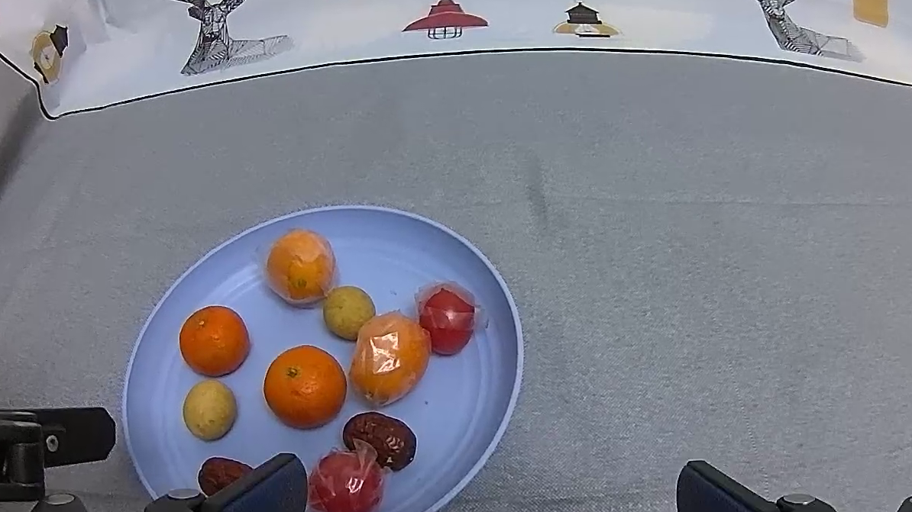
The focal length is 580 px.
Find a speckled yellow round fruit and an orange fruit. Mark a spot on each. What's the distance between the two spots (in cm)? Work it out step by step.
Speckled yellow round fruit: at (346, 307), depth: about 27.5 cm
Orange fruit: at (304, 383), depth: about 23.7 cm
Difference across the image: about 3.5 cm
Depth difference = 27.5 - 23.7 = 3.8 cm
Total distance = sqrt(difference across the image^2 + depth difference^2) = sqrt(3.5^2 + 3.8^2) = 5.2 cm
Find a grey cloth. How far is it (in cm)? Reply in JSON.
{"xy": [834, 287], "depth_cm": 30.0}
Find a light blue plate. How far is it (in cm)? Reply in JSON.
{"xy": [389, 252], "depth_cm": 31.0}
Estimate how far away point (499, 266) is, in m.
0.32
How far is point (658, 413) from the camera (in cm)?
25.6
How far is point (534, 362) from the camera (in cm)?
27.6
